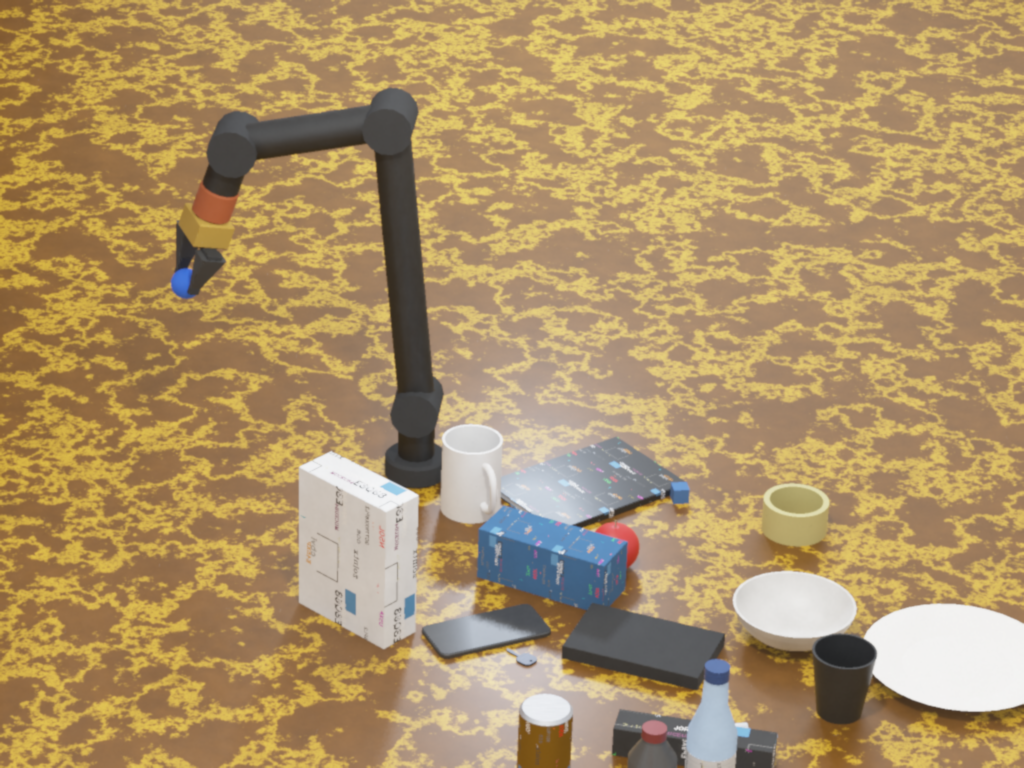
Measured from the camera, the box at pixel (x=551, y=558) is 13.9 feet away.
The ball at pixel (x=181, y=283) is at a depth of 14.5 feet.
The surface at (x=440, y=475) is at a depth of 14.8 feet.
The distance from the box at pixel (x=551, y=558) to the phone at pixel (x=486, y=631) is 0.5 feet.
The camera is separated from the phone at pixel (x=486, y=631) by 13.7 feet.
As for the surface at (x=655, y=717) and the surface at (x=89, y=197), the farther away is the surface at (x=89, y=197).
